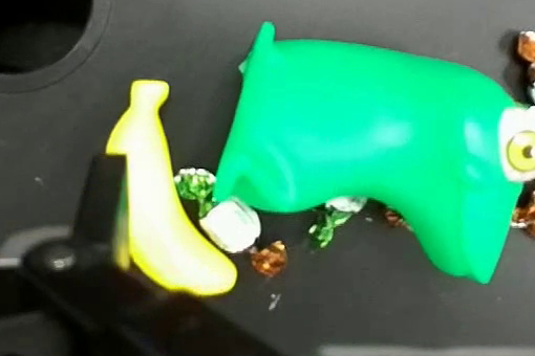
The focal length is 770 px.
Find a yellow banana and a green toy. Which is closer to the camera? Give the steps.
Yellow banana: pixel (177, 258), depth ≈ 32.6 cm
Green toy: pixel (368, 121), depth ≈ 28.4 cm
Depths: 28.4 < 32.6
Closer: green toy
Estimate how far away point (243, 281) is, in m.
0.347
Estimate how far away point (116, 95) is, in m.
0.339
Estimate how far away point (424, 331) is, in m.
0.350
